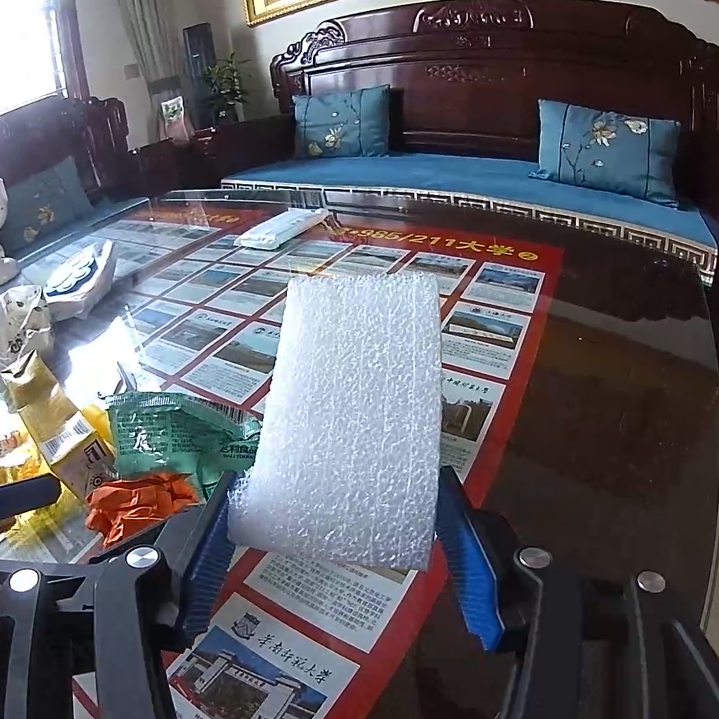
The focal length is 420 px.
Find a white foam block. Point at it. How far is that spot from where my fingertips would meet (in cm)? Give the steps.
Where the fingertips would meet: pixel (336, 487), depth ≈ 12.9 cm
White foam block: pixel (354, 412), depth ≈ 11.1 cm
Forward = object depth − fingertip depth = 11.1 − 12.9 = -1.8 cm
Right of the fingertips ≈ 0.4 cm
Down from the fingertips ≈ -2.6 cm
Straight-line distance = √(forward² + right² + down²) = √((-1.8)² + 0.4² + (-2.6)²) = 3.2 cm
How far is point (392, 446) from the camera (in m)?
0.105
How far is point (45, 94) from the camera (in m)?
1.522
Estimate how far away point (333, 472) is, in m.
0.105
